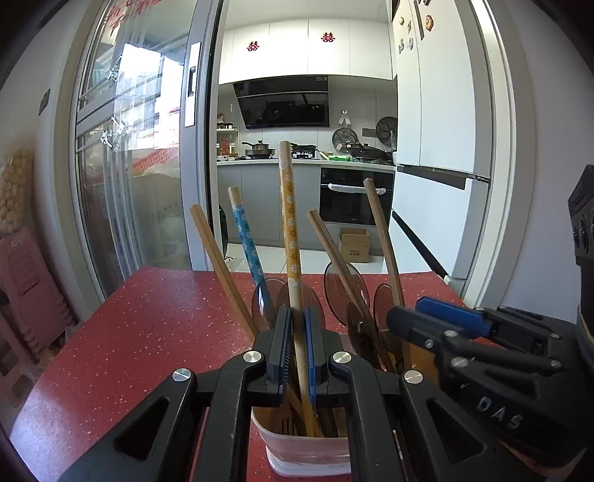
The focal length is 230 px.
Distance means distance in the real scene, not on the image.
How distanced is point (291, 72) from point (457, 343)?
217.7 cm

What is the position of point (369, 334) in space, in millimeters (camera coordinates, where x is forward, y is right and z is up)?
(151, 50, -58)

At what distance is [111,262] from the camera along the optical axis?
2.373 feet

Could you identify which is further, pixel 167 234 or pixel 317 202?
pixel 317 202

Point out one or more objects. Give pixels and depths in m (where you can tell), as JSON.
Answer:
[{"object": "blue flowered handle", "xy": [245, 237]}, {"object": "utensil holder", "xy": [308, 451]}, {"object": "yellow flowered handle", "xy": [290, 223], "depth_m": 0.119}, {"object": "red speckled table", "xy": [149, 334], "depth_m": 0.299}]

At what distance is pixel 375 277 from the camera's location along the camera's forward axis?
499mm

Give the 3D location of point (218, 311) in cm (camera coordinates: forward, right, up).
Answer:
(37.5, -14.2, -10.2)

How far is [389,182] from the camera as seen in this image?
1702mm

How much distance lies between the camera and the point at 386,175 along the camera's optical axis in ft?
5.52

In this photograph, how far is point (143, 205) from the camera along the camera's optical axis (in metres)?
0.58

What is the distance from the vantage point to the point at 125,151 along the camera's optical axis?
1.542 ft

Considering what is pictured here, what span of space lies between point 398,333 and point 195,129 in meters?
0.51

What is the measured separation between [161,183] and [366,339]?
693 mm

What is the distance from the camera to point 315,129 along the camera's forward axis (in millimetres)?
2074

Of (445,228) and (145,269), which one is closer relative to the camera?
(145,269)

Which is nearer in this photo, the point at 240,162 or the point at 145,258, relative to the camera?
the point at 145,258

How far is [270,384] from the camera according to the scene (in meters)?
0.07

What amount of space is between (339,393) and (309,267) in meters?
1.68
